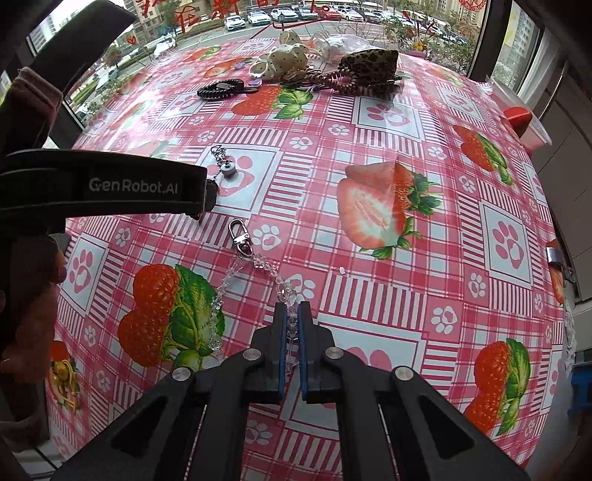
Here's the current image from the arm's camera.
Prompt: Say the depth of the spot at pixel [165, 318]. In inches, please. Round it.
Response: ~5 inches

Prompt: the depth at the spot at pixel [302, 97]? In inches, please. Round it.
Response: ~8 inches

Prompt: depth check: the spot at pixel [206, 163] vs the spot at pixel [366, 414], which is farther
Response: the spot at pixel [206, 163]

Prompt: Is the spot at pixel [197, 360] nearer the camera than the spot at pixel [200, 265] is?
Response: yes

Prompt: please estimate depth for the spot at pixel [467, 355]
In inches, please. Round it.
Response: ~4 inches

